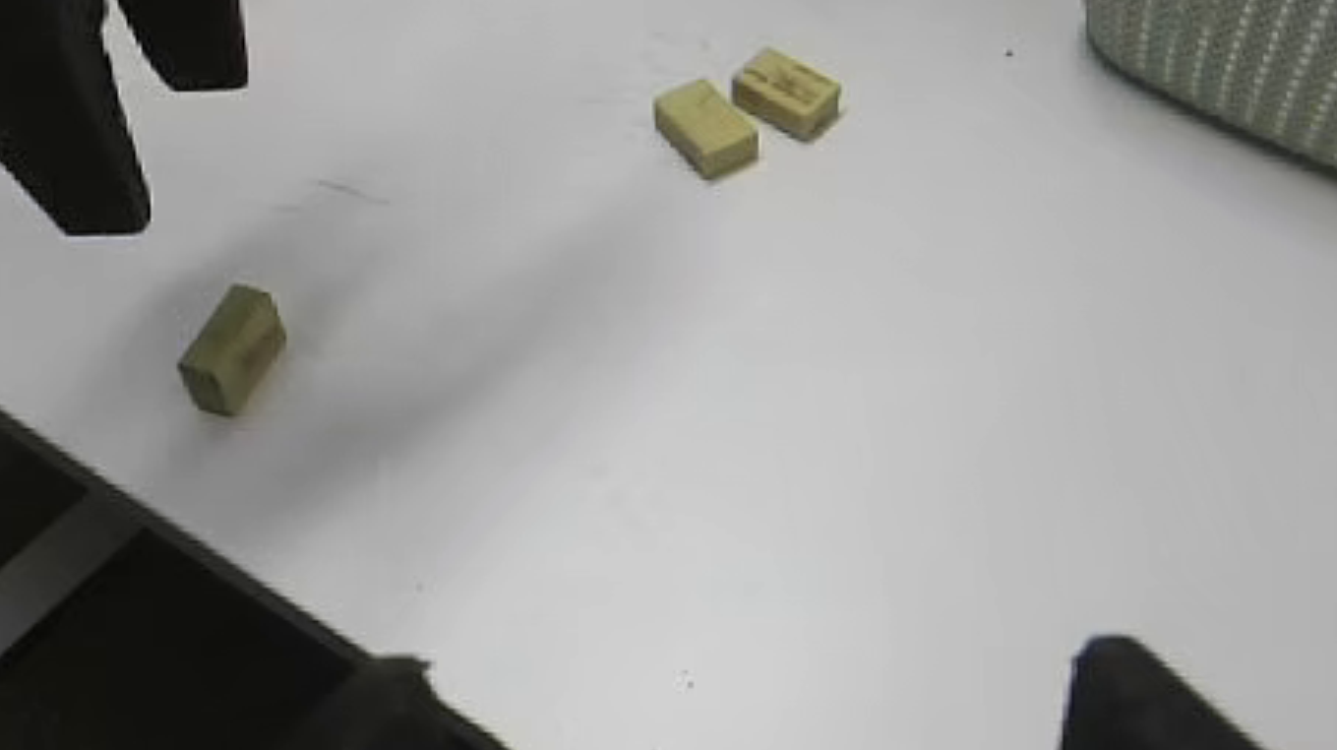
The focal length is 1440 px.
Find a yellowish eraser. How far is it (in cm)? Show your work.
Position in the image: (703, 128)
Endpoints: (670, 92), (743, 165)
Span in pixels = sqrt((743 - 670)^2 + (165 - 92)^2) = 103 px
True span ≈ 3.5 cm
Distance from the camera = focal length * true span / span in pixels = 1440 * 3.5 / 103 = 48.9 cm
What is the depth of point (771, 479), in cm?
40.6
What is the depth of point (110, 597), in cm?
122.9
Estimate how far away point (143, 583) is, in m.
1.236
